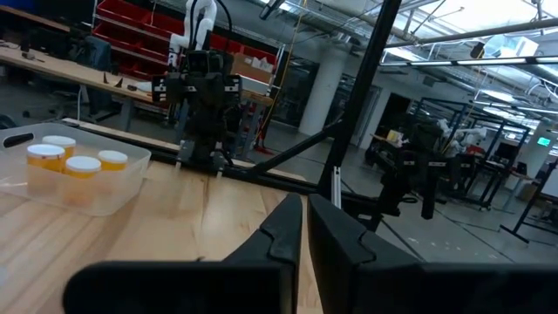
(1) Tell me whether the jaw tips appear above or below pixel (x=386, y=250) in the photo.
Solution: above
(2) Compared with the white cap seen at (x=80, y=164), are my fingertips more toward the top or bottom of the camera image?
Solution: bottom
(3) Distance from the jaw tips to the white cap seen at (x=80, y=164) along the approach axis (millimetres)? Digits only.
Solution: 299
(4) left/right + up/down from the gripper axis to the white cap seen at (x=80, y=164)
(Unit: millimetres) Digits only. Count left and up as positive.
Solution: [315, -96]
